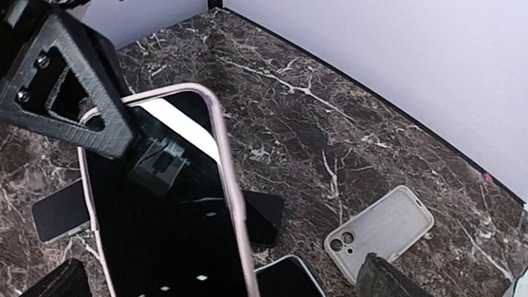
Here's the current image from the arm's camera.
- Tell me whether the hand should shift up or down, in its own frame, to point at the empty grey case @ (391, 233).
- Down.
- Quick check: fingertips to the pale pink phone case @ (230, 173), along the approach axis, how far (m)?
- 0.051 m.
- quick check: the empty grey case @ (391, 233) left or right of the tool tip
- Right.
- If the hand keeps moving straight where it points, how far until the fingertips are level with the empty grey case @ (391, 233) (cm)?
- 19.3 cm.
